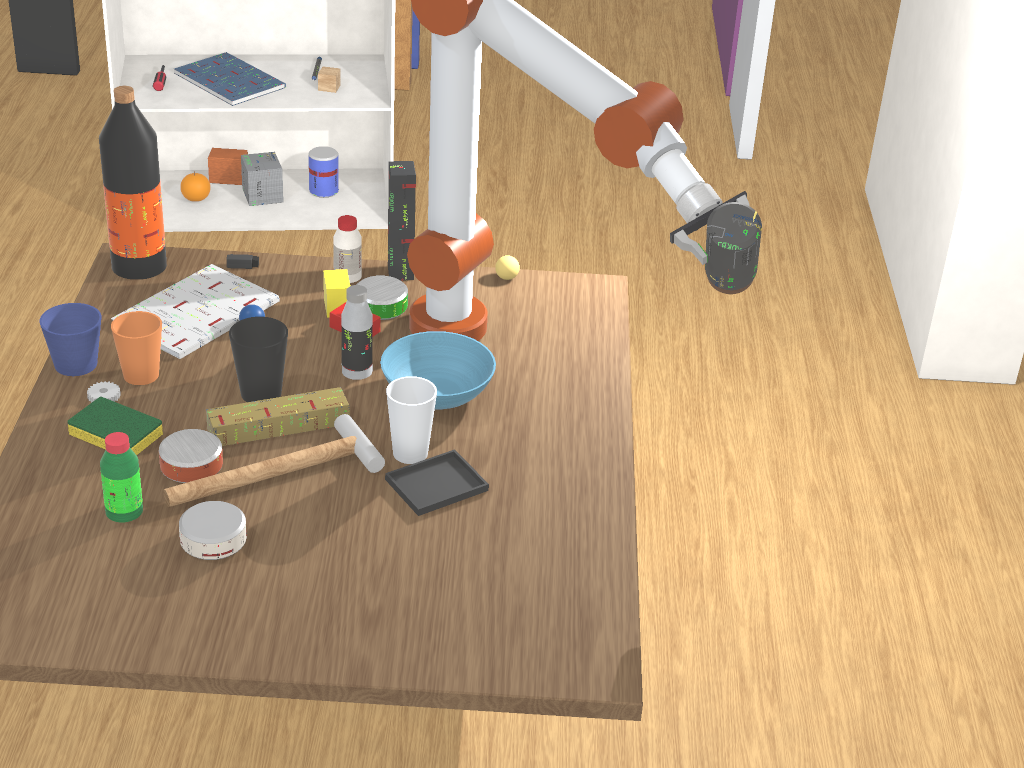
farther target (the can near (190, 455), the box near (401, 217)) - the box
measured depth of the cup near (259, 356) - 2.4 meters
